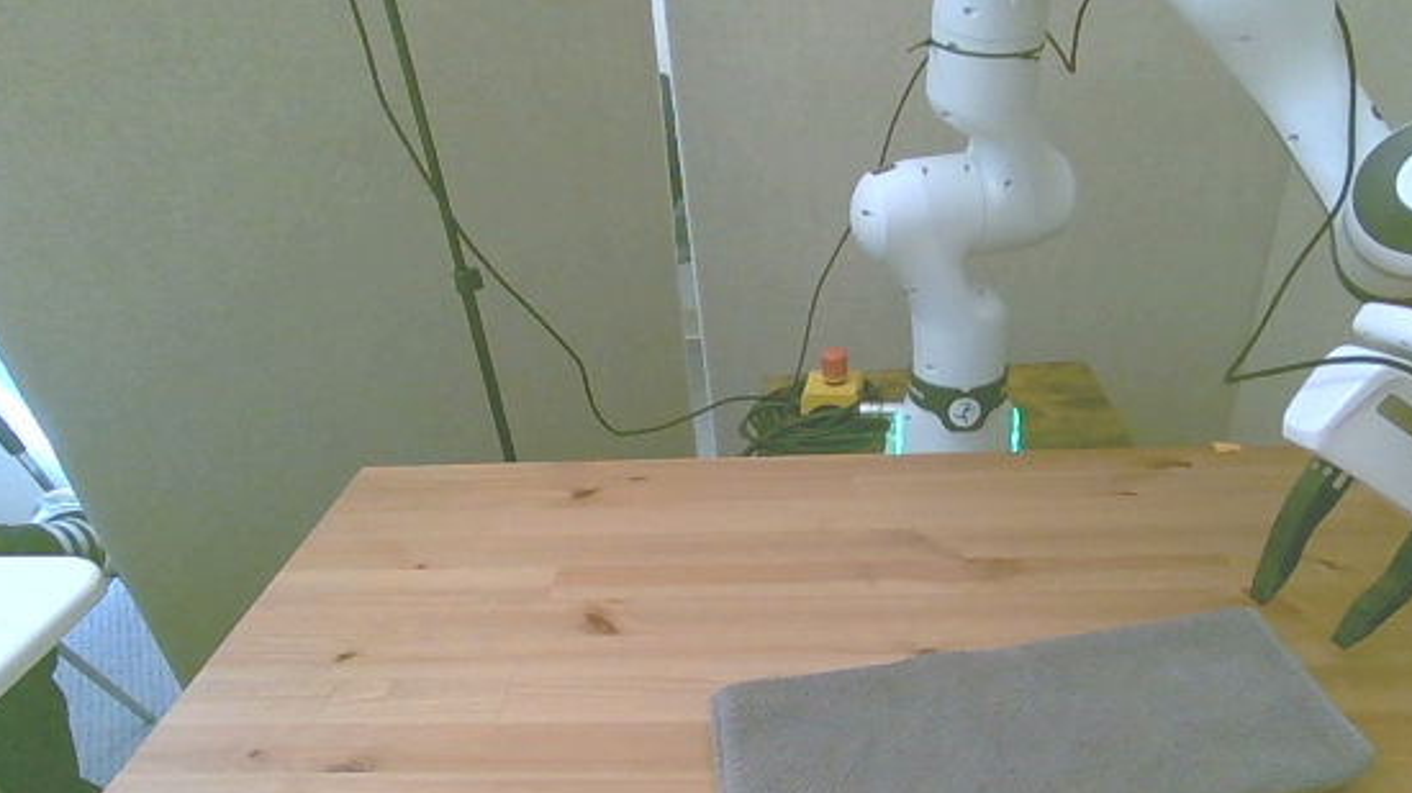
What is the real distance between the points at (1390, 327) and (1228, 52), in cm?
25.9
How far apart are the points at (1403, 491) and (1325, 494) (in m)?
0.052
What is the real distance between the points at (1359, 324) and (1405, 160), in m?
0.102
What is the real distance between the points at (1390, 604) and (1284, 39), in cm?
40.8
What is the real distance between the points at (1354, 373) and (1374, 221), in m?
0.107
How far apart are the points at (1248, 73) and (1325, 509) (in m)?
0.341
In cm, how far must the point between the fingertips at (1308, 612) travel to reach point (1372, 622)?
4.5
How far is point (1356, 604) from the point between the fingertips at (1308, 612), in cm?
4.5
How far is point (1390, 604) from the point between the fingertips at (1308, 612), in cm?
5.6
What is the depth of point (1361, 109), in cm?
73.2
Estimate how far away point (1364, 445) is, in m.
0.621
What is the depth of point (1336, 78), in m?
0.734
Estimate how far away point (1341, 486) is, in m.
0.638
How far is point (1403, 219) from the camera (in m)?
0.616
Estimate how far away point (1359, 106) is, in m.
0.733
